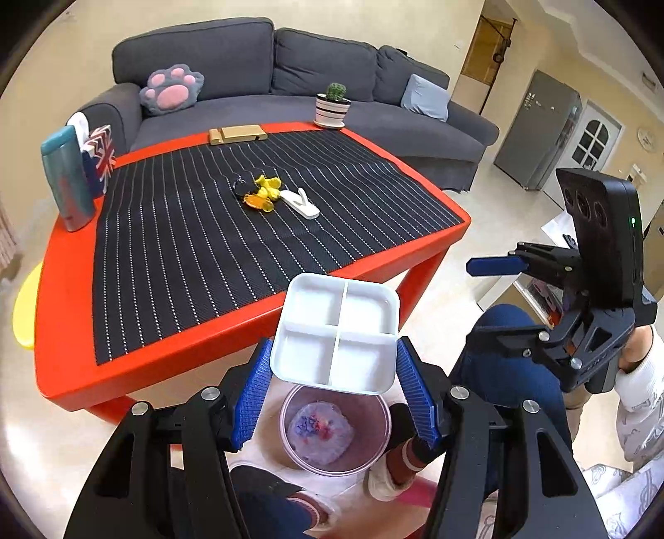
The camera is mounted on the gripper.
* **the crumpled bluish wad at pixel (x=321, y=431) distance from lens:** 0.54 metres
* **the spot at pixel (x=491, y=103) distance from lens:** 2.33 metres
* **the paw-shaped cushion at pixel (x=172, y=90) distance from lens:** 0.64 metres
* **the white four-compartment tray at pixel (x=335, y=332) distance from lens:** 0.12 metres
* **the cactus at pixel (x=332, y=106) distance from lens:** 0.55 metres
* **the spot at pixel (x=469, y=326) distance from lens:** 0.88 metres
